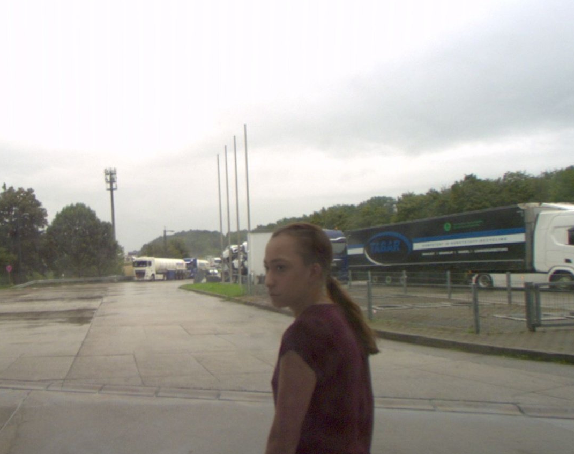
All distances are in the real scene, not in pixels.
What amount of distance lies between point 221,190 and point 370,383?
36335 mm

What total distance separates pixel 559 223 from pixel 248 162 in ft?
48.1

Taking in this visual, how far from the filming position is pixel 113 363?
8018mm

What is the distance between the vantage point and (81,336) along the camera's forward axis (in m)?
11.1

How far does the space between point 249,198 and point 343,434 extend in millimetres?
29075

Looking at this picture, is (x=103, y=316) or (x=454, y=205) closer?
(x=103, y=316)

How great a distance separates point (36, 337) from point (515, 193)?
5363 centimetres

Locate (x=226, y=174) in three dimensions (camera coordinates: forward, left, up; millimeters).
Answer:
(34731, 4559, 3666)

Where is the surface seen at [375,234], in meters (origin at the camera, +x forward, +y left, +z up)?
(36.13, -5.05, -0.65)

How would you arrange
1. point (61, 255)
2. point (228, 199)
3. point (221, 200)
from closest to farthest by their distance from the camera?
point (228, 199), point (221, 200), point (61, 255)

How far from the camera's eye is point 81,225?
59719mm

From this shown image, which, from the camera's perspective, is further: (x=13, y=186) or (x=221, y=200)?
(x=13, y=186)

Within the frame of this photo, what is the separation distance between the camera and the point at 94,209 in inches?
2495

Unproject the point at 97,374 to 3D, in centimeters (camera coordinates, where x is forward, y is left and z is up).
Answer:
(704, 297, -230)

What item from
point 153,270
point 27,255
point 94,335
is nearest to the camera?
point 94,335

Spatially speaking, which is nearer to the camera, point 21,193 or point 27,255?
point 27,255

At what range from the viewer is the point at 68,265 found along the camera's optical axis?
5818cm

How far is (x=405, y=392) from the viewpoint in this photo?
1434mm

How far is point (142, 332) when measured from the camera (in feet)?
39.1

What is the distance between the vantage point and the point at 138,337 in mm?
11023

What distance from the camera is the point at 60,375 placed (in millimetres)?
6819

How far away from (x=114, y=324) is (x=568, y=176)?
4778 cm

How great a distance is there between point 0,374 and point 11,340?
4015mm
